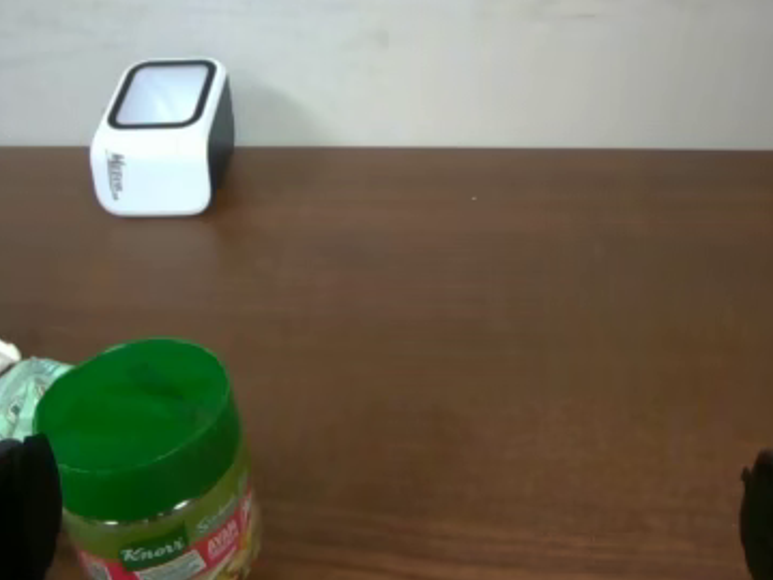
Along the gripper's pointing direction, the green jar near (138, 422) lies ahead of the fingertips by 109mm.
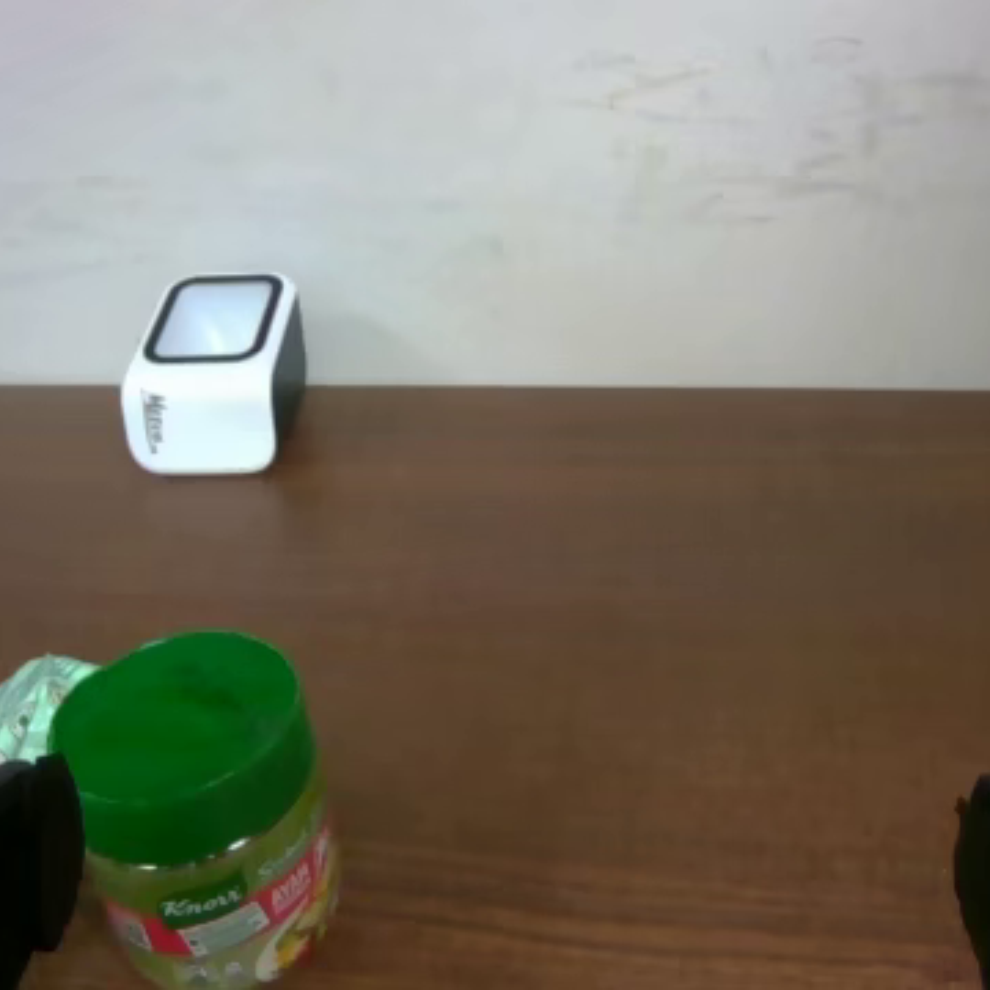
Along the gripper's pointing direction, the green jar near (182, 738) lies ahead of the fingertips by 109mm.
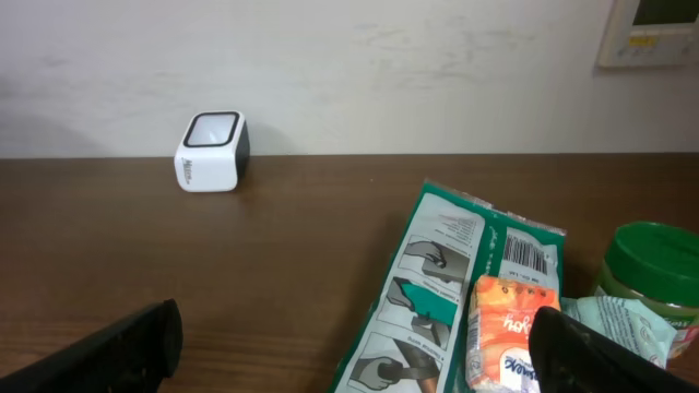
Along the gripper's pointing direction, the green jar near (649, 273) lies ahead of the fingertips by 119mm.
